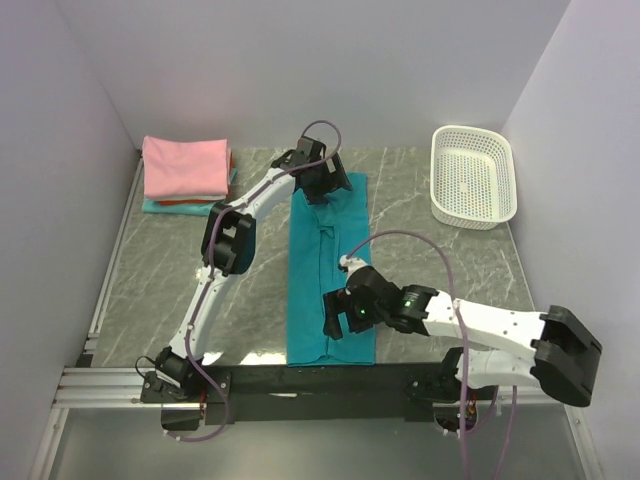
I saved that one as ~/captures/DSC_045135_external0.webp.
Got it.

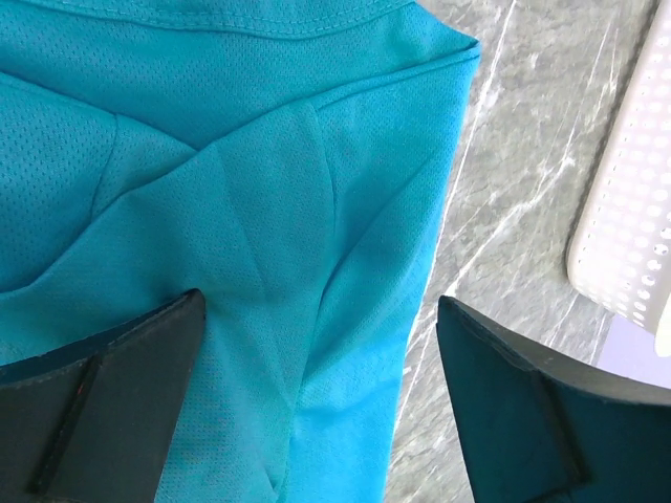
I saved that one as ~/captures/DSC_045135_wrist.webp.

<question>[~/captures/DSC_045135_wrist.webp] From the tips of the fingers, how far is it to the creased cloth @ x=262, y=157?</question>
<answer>Estimated at 55 mm.</answer>
